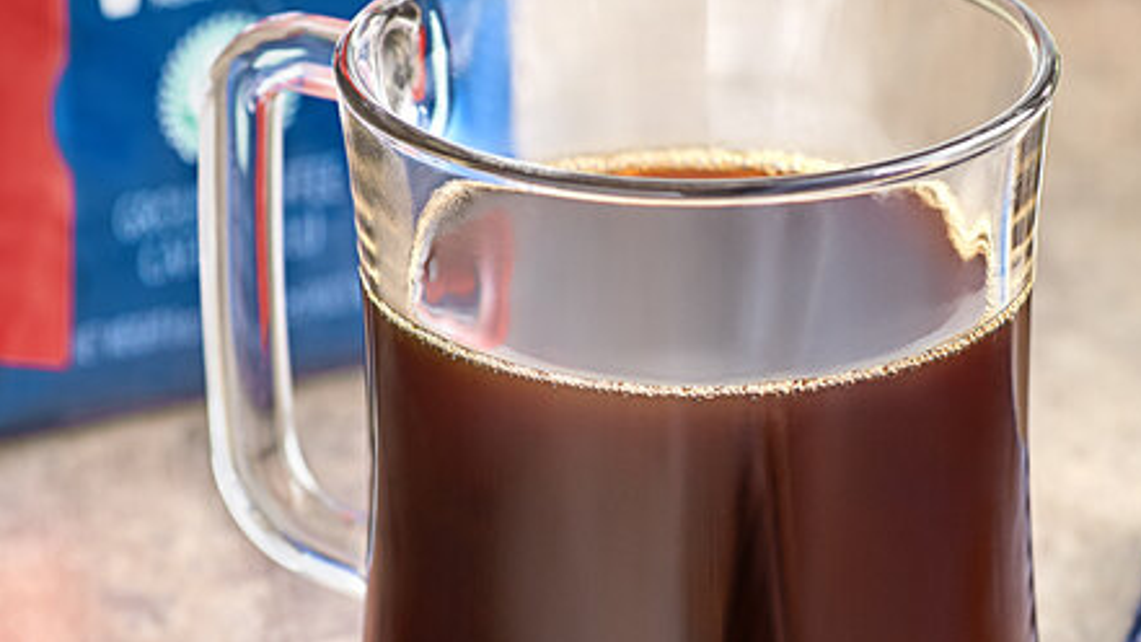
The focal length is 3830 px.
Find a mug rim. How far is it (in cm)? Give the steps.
Pixel: (717, 187)
Edges: (335, 73), (1059, 63)
Size in the image = sqrt((1059 - 335)^2 + (73 - 63)^2) = 724 px
Real size ≈ 8.2 cm
Depth = focal length * real size / size in the image = 3830 * 8.2 / 724 = 43.4 cm
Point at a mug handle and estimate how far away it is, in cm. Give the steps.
Pixel: (257, 298)
Edges: (247, 29), (278, 563)
Size in the image = sqrt((278 - 247)^2 + (563 - 29)^2) = 535 px
Real size ≈ 6.6 cm
Depth = focal length * real size / size in the image = 3830 * 6.6 / 535 = 47.2 cm
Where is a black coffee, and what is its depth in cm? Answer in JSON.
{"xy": [705, 578], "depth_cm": 42.8}
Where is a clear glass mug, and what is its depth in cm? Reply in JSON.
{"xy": [666, 405], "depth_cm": 42.2}
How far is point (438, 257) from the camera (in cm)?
43.7
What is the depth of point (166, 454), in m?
0.575
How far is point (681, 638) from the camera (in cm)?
43.0
